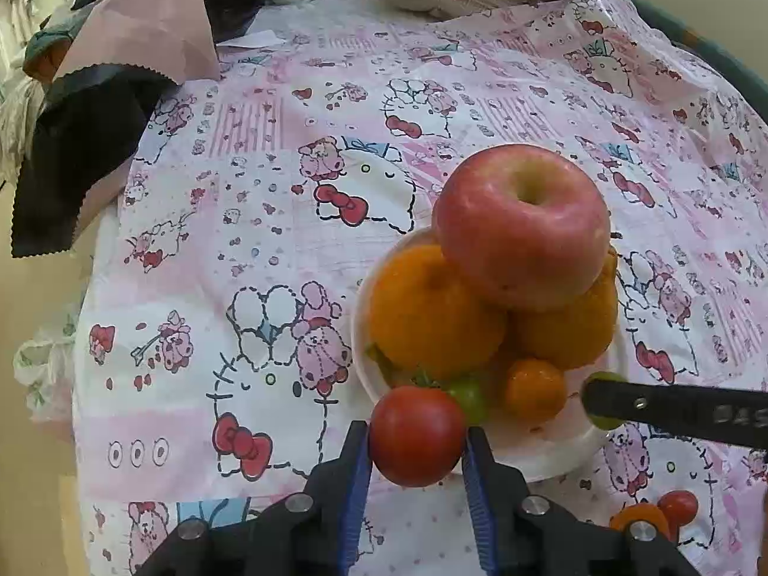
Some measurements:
(1) Looking at a transparency of this image from the side where it reads correctly, is the red apple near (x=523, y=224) to the right or left?
Solution: Right
(2) Which statement about distance from the camera is false: the small orange mandarin near (x=536, y=394) is nearer or the red apple is nearer?
Solution: The small orange mandarin is nearer
(3) Starting your eye at the small red tomato near (x=418, y=427) in the image and moving it to the small orange mandarin near (x=536, y=394), does your gaze move right or left?
Solution: Right
(4) Judging sizes from this photo as if everything were the same distance away, would you underestimate or overestimate the size of the small orange mandarin near (x=536, y=394) relative to the red apple?
Solution: Underestimate
(5) Which half of the frame is the better place to drop a tool that must not touch the red apple, right or left?
Solution: Left
(6) Suppose the small red tomato near (x=418, y=427) exactly fills one box and the red apple exactly fills another. Which box holds the red apple, the bigger box or the smaller box?
Solution: The bigger box
